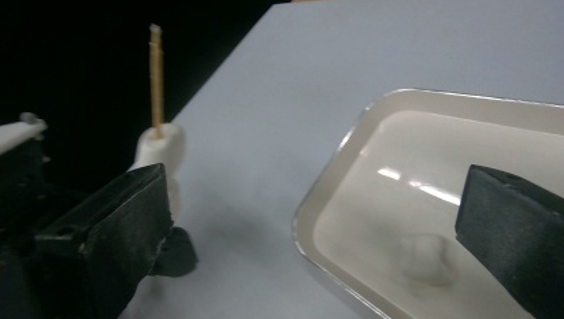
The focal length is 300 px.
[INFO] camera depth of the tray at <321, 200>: 23 centimeters
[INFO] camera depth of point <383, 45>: 30 centimeters
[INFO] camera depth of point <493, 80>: 22 centimeters
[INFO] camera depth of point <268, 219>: 26 centimeters
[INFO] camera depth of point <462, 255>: 17 centimeters
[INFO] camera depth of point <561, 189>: 16 centimeters
